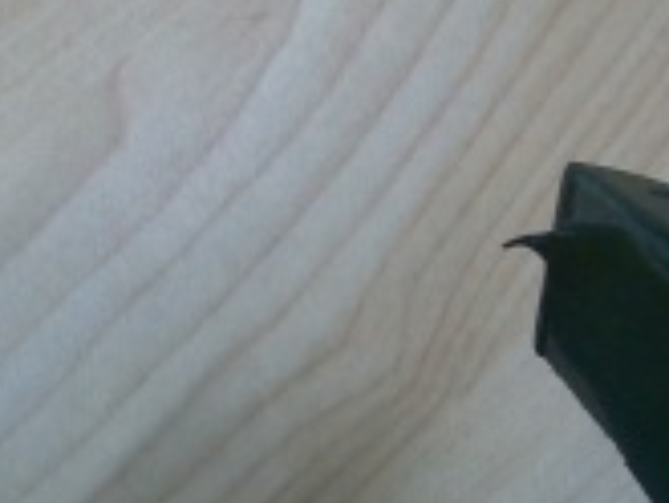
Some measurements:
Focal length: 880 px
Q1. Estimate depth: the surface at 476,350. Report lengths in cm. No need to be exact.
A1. 15 cm

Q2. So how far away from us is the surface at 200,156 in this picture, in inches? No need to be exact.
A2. 6 in

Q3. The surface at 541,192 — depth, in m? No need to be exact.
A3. 0.16 m

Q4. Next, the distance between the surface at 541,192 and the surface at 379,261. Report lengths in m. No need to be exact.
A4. 0.03 m

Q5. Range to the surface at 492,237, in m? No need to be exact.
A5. 0.15 m

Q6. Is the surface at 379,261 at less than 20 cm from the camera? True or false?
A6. true

